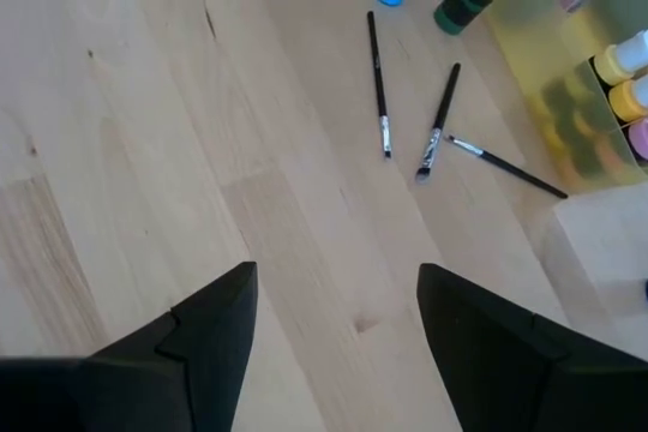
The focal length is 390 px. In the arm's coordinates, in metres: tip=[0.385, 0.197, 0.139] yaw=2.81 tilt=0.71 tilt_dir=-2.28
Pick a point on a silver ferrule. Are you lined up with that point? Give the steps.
Silver ferrule: pixel (431, 150)
Spot straight below the gripper: (249, 307)
Gap right in the picture ≈ 0.147 m
Gap up in the picture ≈ 0.132 m
Picture right, in the arm's axes = (cos(yaw), sin(yaw)) = (cos(2.81), sin(2.81)) = (-0.946, 0.326)
Picture up, in the arm's axes = (-sin(yaw), cos(yaw)) = (-0.326, -0.946)
Move = gap right * picture right + gap up * picture up = 0.147 * (-0.946, 0.326) + 0.132 * (-0.326, -0.946) = (-0.182, -0.077) m
Target = tip + move = (0.385, 0.197) + (-0.182, -0.077) = (0.203, 0.120) m
Distance to move = sqrt((-0.182)^2 + (-0.077)^2) = 0.198 m
Lined up (within 0.02 m)? 0.198 >= 0.02, so no
